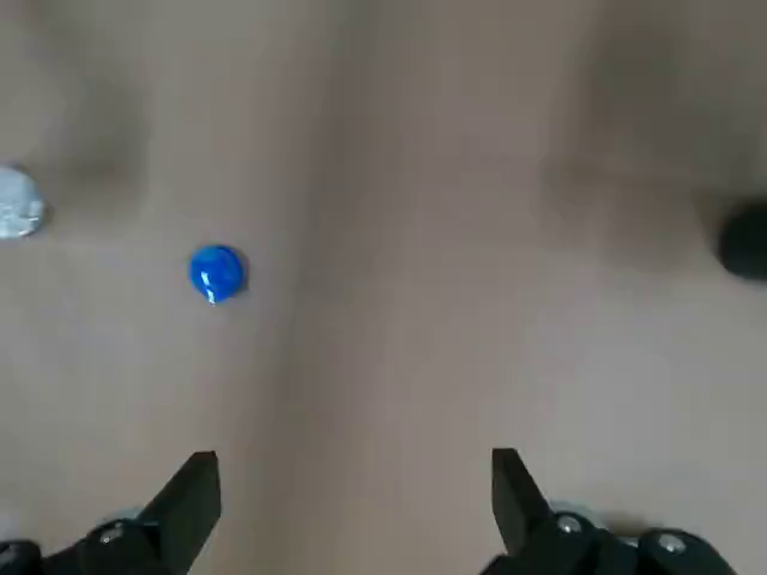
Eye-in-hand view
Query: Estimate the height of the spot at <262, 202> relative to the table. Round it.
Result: Its height is 0 centimetres.
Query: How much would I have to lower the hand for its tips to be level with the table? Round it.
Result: The tips are 40 centimetres up.
